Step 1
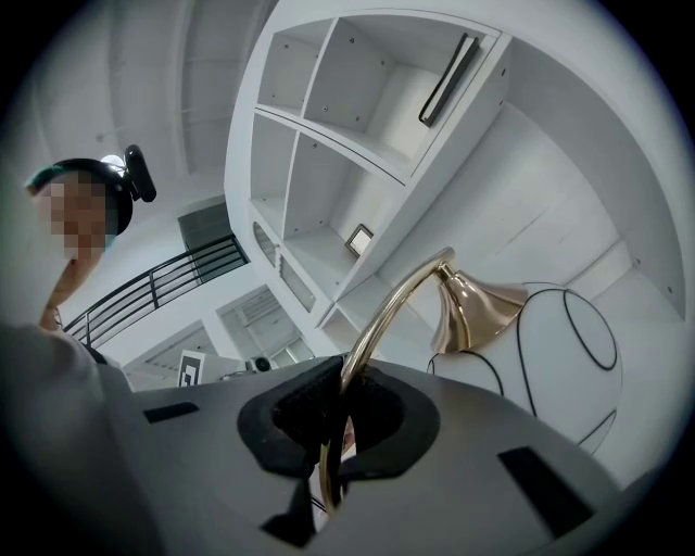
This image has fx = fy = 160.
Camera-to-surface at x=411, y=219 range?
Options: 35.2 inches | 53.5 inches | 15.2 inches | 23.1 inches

15.2 inches

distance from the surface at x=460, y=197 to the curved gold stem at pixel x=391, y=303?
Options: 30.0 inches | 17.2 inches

17.2 inches

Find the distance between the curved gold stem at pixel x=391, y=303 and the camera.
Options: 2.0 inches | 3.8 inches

3.8 inches

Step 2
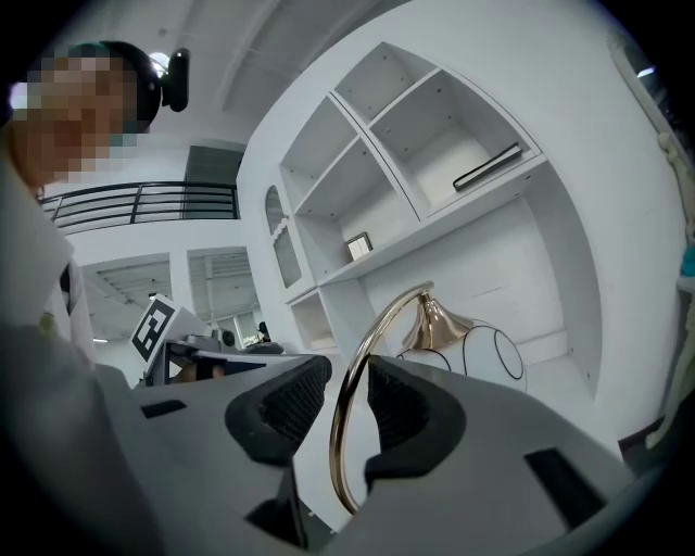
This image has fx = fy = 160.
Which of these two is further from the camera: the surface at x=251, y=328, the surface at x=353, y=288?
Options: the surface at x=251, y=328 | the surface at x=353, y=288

the surface at x=251, y=328

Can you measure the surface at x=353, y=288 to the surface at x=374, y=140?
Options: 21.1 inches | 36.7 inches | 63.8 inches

21.1 inches

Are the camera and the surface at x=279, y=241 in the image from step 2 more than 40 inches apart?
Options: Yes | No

No

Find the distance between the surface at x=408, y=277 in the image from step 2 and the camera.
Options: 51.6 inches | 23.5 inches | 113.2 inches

23.5 inches

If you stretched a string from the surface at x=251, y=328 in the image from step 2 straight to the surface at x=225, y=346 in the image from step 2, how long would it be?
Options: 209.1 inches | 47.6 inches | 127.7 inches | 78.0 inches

209.1 inches

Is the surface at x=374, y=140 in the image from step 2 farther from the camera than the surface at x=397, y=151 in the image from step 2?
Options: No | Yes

No

